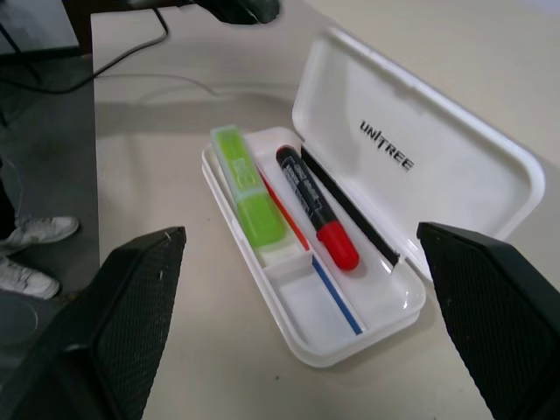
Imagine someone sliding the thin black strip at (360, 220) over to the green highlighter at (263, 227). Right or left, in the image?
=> Left
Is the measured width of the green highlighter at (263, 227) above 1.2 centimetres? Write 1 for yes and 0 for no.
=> 1
